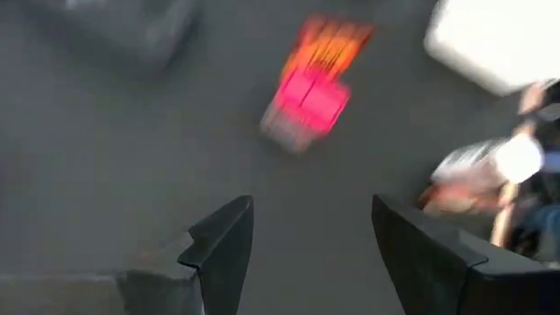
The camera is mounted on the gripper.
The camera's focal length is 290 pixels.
the point at (354, 227) z-depth: 14.4 inches
greater camera distance (the point at (406, 245), the point at (92, 67)): the point at (92, 67)
sensor-to-point at (511, 129) distance: 18.8 inches
straight-line distance the point at (92, 67) to the point at (511, 129): 24.3 inches
viewer distance to the point at (55, 205): 11.3 inches
spatial distance the point at (354, 227) to the point at (199, 155): 8.2 inches
camera depth of the point at (199, 155): 13.2 inches
depth at the point at (253, 161): 13.8 inches
